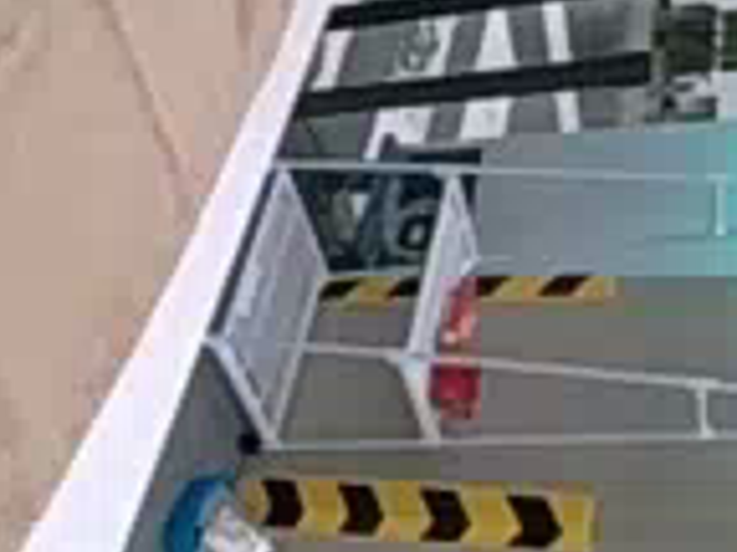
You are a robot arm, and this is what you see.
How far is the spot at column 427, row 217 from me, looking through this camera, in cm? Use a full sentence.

In this image, the depth of the spot at column 427, row 217 is roughly 308.9 cm.

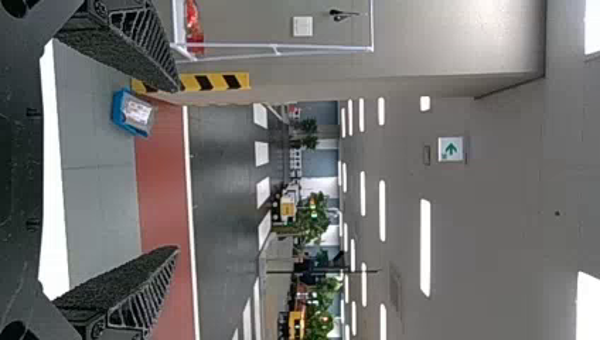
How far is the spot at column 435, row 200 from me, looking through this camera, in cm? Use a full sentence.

In this image, the depth of the spot at column 435, row 200 is roughly 371.7 cm.

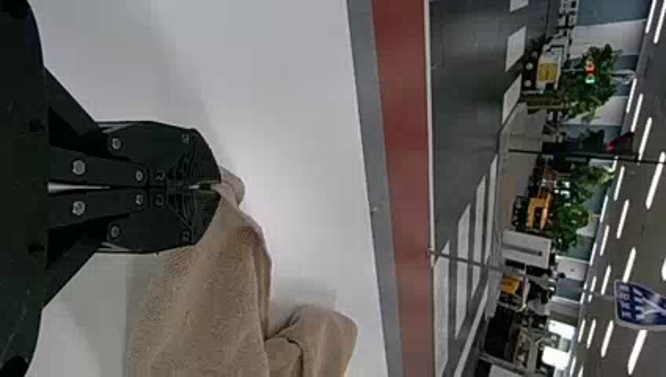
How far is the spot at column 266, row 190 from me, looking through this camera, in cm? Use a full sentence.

In this image, the depth of the spot at column 266, row 190 is roughly 36.9 cm.

